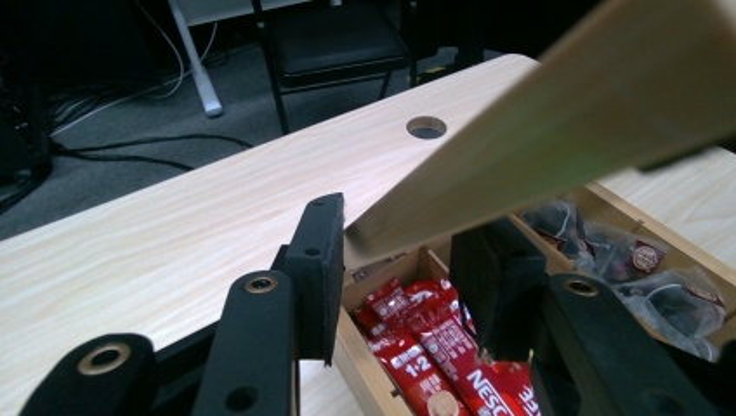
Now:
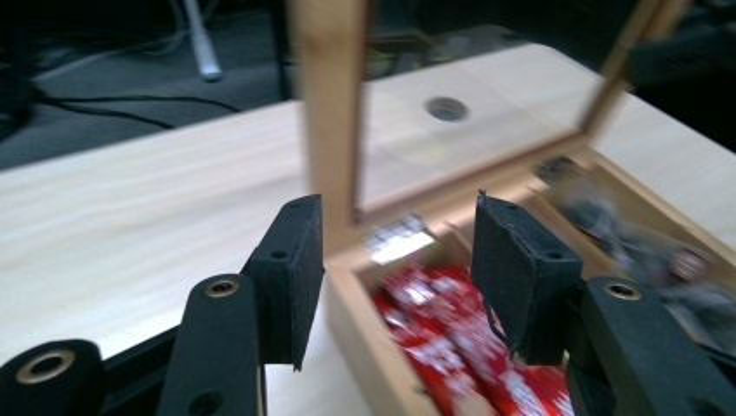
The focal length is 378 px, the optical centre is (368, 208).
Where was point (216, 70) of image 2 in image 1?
[218, 106]
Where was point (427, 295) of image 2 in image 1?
[404, 308]
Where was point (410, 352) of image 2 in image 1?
[387, 360]
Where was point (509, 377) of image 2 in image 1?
[476, 375]
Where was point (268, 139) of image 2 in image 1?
[262, 175]
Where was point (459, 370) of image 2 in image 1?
[431, 373]
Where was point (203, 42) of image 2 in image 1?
[204, 80]
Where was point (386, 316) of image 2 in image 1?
[368, 329]
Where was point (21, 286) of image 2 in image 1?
[53, 332]
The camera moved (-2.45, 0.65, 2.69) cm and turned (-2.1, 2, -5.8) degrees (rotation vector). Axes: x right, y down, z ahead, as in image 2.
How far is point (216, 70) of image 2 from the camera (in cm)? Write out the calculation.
Same point in image 1: (218, 106)
Lens distortion: small
Without the rotation = (218, 106) rotated by (2.1, -2, 5.8) degrees = (213, 74)
Disparity in y = 74 − 70 = 4 px, too small to triangulate
Depth ≈ 157.8 cm
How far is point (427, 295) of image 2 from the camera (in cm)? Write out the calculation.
Same point in image 1: (404, 308)
Lens distortion: small
Without the rotation = (404, 308) rotated by (2.1, -2, 5.8) degrees = (381, 296)
Disparity in x = 381 − 427 = -46 px
Pixels from centre = 381 − 368 = 13 px
Depth = (focal length × move right − pixels from centre × move ahead) ÷ disparity = (378 × (-2.45) − 13 × 2.69) ÷ (-46) = (-926.1 − 34.97) ÷ (-46) = -961.07 ÷ (-46) = 20.9 cm
